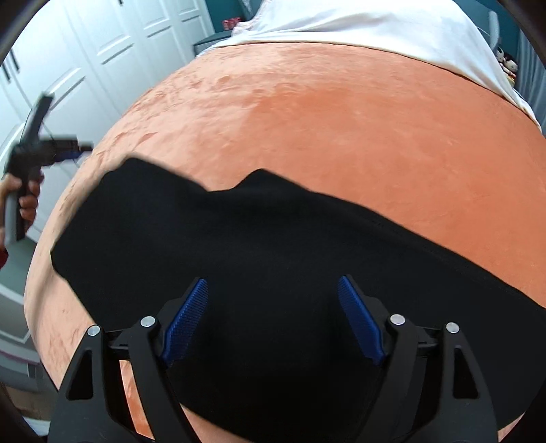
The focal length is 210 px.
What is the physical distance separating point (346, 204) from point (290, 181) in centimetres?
5.9

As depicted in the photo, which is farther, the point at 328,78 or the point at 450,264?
the point at 328,78

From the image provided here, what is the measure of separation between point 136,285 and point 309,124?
0.293 metres

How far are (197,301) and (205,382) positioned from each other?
8.3cm

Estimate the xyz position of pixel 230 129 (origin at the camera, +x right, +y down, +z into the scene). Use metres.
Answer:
(-0.065, -0.142, 0.297)

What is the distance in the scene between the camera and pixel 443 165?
205 mm

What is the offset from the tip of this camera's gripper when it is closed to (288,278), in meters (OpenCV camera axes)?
(0.011, 0.007, 0.028)

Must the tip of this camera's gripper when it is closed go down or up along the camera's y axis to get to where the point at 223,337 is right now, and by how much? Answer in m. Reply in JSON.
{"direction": "down", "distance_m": 0.052}

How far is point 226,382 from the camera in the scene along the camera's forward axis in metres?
0.121

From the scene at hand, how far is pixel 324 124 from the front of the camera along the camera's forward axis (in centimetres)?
27.1

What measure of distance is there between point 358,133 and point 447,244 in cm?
18.2

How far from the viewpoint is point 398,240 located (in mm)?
159

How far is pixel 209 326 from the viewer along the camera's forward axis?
0.143 meters

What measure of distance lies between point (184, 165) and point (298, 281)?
0.223m

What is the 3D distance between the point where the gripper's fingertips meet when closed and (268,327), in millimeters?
43

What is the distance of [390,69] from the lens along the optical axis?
1.253 feet

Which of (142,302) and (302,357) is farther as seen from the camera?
(142,302)

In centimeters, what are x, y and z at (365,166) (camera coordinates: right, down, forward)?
(10.6, -6.3, 22.0)

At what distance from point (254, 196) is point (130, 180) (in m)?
0.207

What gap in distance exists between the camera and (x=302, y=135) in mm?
263

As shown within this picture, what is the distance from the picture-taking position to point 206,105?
362 millimetres

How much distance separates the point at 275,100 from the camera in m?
0.328

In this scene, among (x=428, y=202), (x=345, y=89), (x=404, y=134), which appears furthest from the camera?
(x=345, y=89)

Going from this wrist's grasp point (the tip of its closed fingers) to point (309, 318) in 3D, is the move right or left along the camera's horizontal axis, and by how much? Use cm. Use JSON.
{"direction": "right", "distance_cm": 2.5}

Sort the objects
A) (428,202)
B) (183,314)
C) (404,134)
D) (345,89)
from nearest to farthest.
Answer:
(183,314), (428,202), (404,134), (345,89)

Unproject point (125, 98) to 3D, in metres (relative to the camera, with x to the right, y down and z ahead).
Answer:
(-0.902, -0.747, 0.876)

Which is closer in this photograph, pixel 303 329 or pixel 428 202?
pixel 303 329
